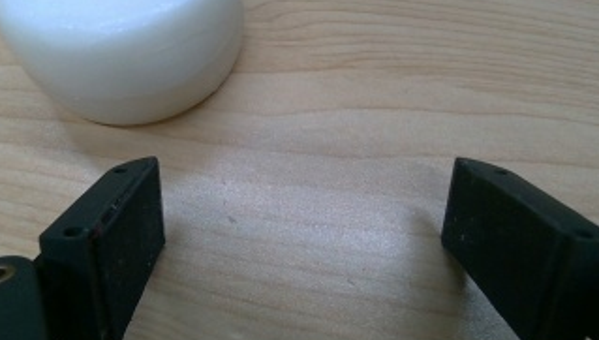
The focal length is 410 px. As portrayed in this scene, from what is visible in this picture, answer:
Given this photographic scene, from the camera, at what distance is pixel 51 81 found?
0.318 ft

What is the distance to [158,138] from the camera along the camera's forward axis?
11.6 centimetres

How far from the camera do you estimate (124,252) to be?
6.9 cm

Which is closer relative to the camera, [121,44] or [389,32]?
[121,44]

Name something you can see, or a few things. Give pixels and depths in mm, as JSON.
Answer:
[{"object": "white jar", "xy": [115, 27], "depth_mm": 88}]

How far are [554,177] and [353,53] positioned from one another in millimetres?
69

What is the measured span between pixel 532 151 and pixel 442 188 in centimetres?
3.1

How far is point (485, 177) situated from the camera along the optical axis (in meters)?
0.08

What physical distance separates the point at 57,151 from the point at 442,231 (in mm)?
108

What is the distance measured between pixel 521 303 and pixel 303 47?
0.10 m

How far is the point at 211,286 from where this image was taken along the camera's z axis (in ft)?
0.32

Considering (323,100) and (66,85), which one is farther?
(323,100)

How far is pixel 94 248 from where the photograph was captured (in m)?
0.06

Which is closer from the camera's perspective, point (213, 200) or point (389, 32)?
point (213, 200)

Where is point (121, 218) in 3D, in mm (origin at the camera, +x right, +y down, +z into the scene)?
(-30, 8, 67)

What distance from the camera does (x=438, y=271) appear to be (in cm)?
10.4

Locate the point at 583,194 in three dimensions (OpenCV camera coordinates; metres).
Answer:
(0.077, 0.007, 0.117)

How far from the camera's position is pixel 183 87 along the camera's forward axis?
0.344ft
